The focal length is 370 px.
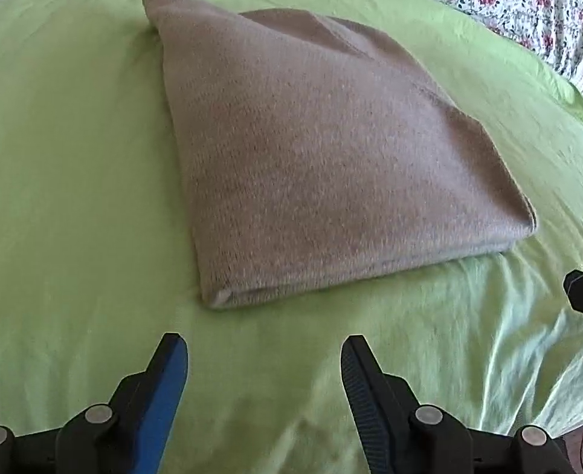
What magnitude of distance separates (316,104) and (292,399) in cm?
14.6

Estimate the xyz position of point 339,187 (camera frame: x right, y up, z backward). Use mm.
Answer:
(23, 23, -172)

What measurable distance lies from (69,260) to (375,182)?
150 mm

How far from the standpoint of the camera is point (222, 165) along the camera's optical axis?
6.45 inches

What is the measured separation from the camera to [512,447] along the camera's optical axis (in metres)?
0.067

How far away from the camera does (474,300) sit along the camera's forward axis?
0.699 feet

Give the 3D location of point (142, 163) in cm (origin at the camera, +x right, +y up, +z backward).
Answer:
(-8.1, 4.1, -19.1)

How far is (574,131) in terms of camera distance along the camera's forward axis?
60.0 cm

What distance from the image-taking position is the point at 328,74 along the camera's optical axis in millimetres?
218

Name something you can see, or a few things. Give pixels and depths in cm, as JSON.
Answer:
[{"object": "taupe knit sweater", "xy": [331, 155], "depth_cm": 17.8}]

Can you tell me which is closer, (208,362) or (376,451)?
(376,451)

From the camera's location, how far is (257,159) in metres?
0.166

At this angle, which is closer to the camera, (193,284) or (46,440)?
(46,440)

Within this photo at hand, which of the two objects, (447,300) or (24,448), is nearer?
(24,448)

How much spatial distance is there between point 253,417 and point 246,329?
38mm

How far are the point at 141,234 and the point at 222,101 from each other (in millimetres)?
77

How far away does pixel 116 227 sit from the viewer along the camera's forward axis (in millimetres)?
161

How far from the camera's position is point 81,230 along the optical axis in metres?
0.154
